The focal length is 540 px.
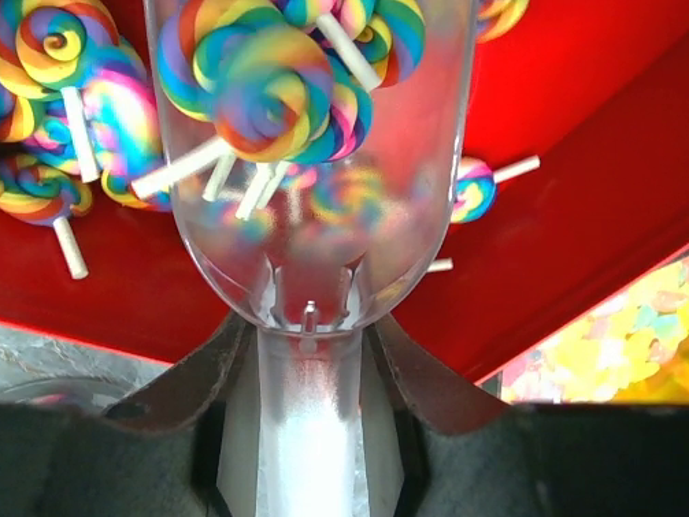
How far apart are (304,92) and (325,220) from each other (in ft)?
0.08

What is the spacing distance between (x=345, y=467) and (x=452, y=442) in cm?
9.5

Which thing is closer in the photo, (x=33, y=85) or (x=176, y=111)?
(x=176, y=111)

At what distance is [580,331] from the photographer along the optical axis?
288 millimetres

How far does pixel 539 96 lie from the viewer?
0.17 m

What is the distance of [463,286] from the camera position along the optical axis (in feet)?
0.61

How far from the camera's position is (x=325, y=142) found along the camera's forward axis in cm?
8.8

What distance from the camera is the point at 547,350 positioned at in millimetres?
284

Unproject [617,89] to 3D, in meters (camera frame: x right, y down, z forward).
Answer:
(0.085, -0.053, 0.168)

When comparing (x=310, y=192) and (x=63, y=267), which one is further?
(x=63, y=267)

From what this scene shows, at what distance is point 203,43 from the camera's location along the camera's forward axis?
0.270ft

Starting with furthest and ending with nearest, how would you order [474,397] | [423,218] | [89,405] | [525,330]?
[89,405] → [525,330] → [423,218] → [474,397]

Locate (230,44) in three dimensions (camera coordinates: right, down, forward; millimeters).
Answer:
(-18, -33, 81)

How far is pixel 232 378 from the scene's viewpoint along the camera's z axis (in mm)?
90

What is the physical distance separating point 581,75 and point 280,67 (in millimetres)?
121

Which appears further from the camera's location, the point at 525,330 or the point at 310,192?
the point at 525,330

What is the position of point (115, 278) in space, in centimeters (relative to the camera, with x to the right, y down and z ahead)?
(-6.3, 0.5, 14.4)

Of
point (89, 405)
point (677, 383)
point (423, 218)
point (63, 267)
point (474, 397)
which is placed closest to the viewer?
point (474, 397)

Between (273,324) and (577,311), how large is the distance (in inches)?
3.56

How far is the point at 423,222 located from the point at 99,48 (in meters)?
0.08

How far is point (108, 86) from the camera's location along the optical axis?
11.5cm

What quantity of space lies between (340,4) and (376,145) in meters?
0.02

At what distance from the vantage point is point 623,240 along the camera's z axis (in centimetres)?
14.9
